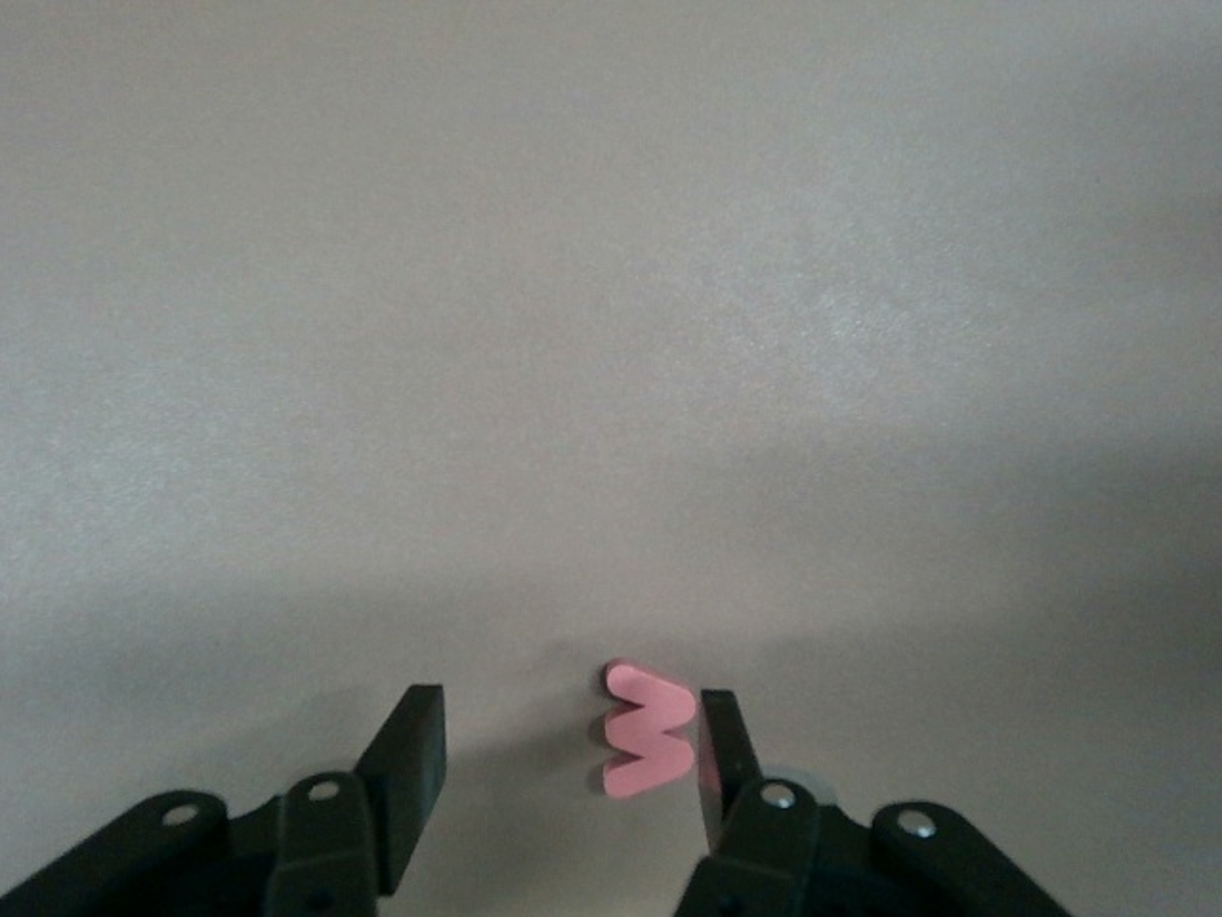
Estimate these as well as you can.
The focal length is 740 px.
[request] What's the overall length of the red letter seen at x=648, y=730 (metres)? Return JSON.
[reply] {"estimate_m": 0.032}
[request] I'd like to know the width of the red letter seen at x=648, y=730. Give it in metres. Return JSON.
[reply] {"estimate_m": 0.023}
